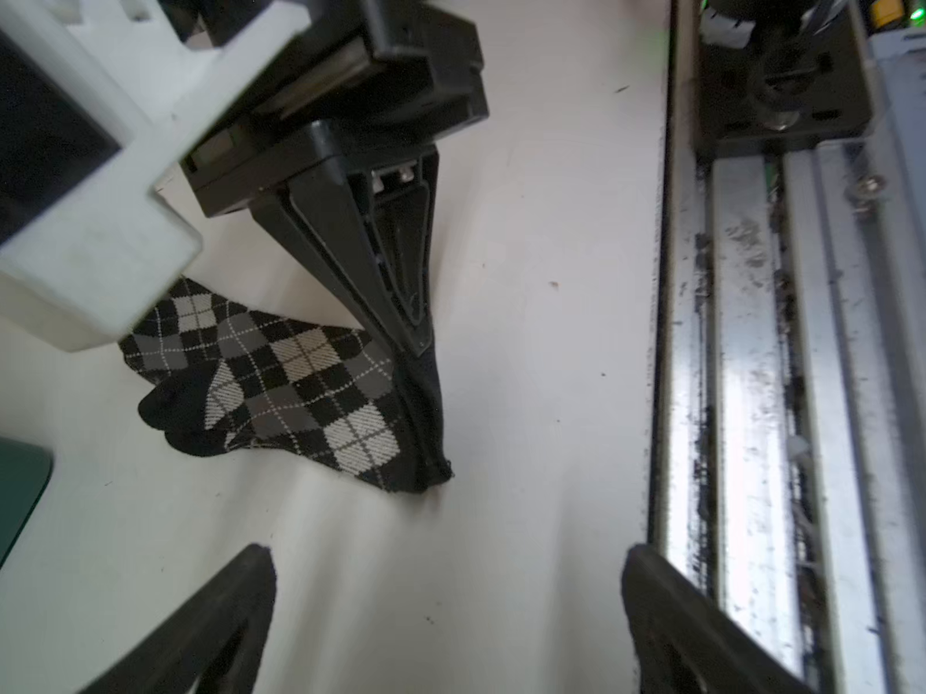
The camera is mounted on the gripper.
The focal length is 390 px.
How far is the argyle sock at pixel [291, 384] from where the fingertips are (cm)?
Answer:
17.0
